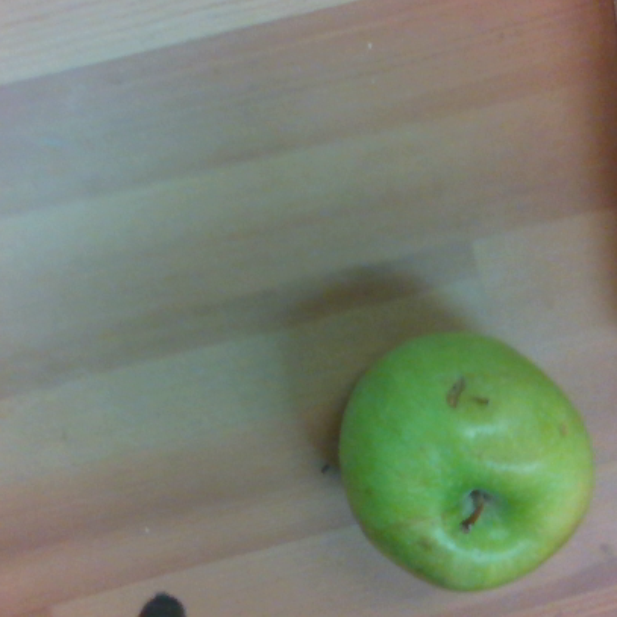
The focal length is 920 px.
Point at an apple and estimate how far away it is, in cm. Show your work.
Position in the image: (467, 457)
Edge pixels: (376, 546), (547, 376)
Span in pixels = sqrt((547 - 376)**2 + (546 - 376)**2) = 241 px
Actual span ~ 6.4 cm
Distance from the camera = focal length * actual span / span in pixels = 920 * 6.4 / 241 = 24.4 cm
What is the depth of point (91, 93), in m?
0.272
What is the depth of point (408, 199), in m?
0.283
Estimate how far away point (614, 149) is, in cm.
28.5
